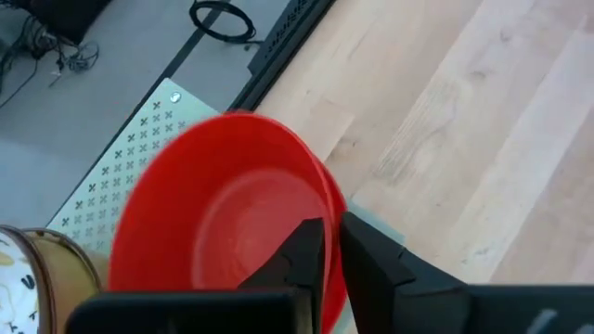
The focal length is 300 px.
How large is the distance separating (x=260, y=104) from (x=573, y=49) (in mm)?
333

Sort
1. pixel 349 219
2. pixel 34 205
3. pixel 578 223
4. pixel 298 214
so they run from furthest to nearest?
pixel 34 205 → pixel 578 223 → pixel 298 214 → pixel 349 219

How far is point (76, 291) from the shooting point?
0.447ft

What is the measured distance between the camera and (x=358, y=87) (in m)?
0.347

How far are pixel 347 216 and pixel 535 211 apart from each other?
10.16 inches

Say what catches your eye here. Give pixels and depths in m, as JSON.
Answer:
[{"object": "perforated metal plate", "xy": [139, 147], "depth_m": 0.229}, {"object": "red mini bowl", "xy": [223, 231], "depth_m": 0.157}]

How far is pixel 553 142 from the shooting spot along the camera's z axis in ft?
0.914

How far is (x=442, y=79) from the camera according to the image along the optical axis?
1.062ft

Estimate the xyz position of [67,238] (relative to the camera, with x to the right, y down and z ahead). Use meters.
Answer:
(-0.120, 0.036, 0.154)

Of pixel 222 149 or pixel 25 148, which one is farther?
pixel 25 148

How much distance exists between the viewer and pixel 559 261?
0.252 m

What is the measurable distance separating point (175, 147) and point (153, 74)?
171.4cm

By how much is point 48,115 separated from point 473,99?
2196mm

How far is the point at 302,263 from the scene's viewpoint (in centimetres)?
6.8

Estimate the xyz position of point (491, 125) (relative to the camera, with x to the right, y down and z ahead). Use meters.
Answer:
(0.191, -0.044, 0.297)

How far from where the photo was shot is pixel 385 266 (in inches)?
2.58

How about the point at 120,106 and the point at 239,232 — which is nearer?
the point at 239,232

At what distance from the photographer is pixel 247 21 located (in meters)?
1.429
